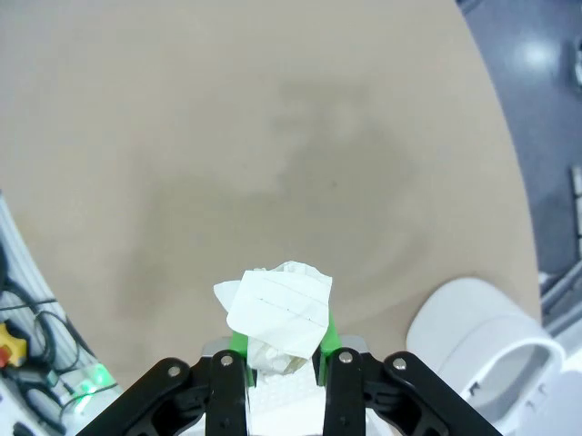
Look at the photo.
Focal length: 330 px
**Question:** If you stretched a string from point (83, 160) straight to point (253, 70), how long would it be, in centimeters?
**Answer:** 20.9 cm

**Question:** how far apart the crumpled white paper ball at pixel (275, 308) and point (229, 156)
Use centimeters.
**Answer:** 22.3 cm

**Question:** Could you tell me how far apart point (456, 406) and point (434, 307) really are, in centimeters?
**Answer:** 27.9 cm

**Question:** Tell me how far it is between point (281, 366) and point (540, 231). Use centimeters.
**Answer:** 166.7 cm

